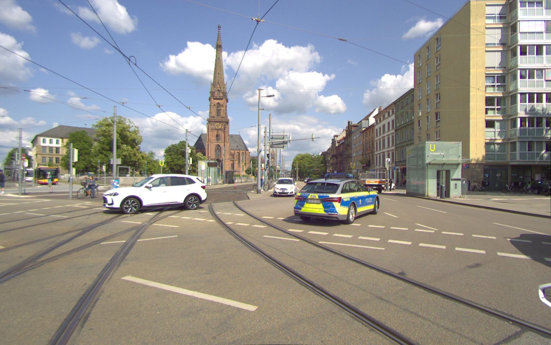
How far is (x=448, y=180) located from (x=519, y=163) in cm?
2032

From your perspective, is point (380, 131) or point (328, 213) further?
point (380, 131)

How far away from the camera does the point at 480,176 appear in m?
34.8

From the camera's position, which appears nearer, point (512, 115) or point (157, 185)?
point (157, 185)

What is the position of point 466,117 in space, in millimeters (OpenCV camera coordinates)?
(23334, -6792, 34843)

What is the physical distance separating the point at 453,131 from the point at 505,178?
7.99m

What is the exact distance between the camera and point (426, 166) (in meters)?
22.2

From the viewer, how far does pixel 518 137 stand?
33.2m

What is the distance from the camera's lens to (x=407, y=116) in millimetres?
52594

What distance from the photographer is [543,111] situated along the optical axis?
33.2 metres

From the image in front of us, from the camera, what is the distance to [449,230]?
780cm

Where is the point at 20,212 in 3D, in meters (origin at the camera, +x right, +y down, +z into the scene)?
(-10.67, 1.51, 11.72)

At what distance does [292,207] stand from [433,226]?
13.6 feet

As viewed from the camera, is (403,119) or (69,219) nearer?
(69,219)

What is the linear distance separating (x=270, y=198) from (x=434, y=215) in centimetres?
999

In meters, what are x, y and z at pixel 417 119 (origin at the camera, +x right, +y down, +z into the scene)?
(23.91, -9.03, 48.17)

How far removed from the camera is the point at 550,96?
33.1 metres

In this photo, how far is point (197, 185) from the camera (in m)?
13.5

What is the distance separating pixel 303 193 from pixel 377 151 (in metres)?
65.9

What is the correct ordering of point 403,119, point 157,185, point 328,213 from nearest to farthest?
point 328,213 < point 157,185 < point 403,119

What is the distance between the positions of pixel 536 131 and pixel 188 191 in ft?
132

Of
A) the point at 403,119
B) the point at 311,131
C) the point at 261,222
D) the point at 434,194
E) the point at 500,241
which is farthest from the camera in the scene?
the point at 403,119

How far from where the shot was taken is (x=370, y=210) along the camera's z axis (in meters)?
11.2
